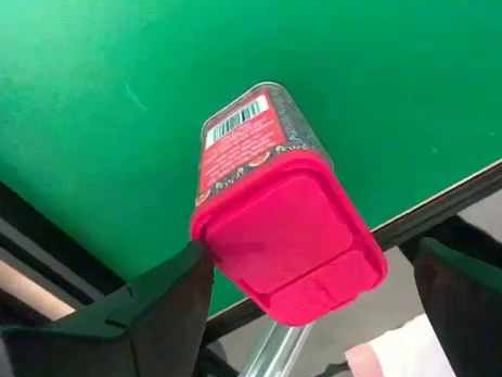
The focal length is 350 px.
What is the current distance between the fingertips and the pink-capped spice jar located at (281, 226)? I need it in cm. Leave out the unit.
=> 1.6
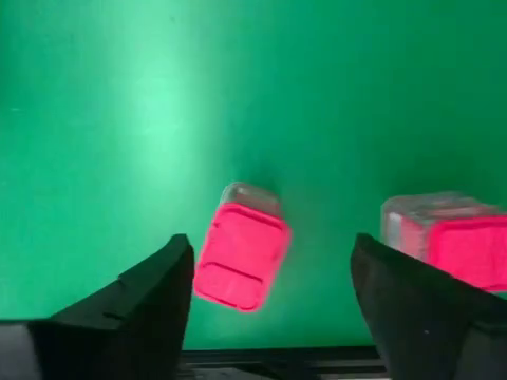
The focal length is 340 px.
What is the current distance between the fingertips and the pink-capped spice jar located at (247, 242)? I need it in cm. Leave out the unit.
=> 9.5
